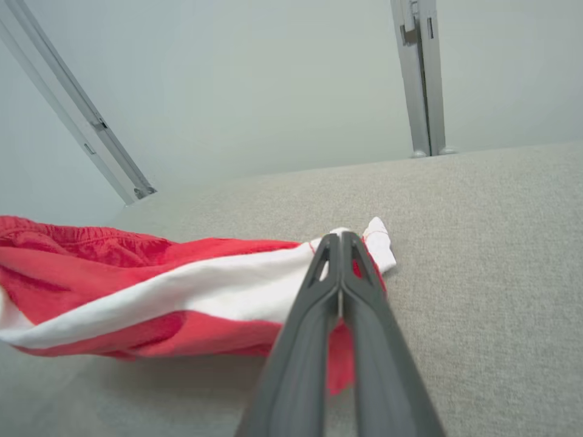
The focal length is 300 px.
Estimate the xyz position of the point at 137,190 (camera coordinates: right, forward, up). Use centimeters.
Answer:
(-55.4, 116.2, 10.3)

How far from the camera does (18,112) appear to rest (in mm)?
824

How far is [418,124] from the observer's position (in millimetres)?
635

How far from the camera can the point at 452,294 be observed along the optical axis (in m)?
0.203

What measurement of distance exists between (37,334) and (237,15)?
0.700 metres

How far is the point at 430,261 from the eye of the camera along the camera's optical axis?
23.3 cm

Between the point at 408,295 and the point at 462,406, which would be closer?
the point at 462,406

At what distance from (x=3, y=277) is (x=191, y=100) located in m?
0.750

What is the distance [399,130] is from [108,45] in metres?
0.810

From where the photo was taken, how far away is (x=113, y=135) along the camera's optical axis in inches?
42.42

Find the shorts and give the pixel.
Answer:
(141, 291)

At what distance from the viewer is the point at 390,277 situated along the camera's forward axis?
0.236 meters

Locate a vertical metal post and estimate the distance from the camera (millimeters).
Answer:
(420, 79), 577 millimeters

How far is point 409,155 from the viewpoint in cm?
68.5

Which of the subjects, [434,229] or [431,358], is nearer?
[431,358]

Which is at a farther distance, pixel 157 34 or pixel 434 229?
pixel 157 34

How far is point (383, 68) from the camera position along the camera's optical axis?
0.595 metres

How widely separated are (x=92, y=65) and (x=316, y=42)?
0.698 meters

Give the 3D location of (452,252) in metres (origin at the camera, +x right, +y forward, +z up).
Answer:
(0.133, 0.232, -0.028)
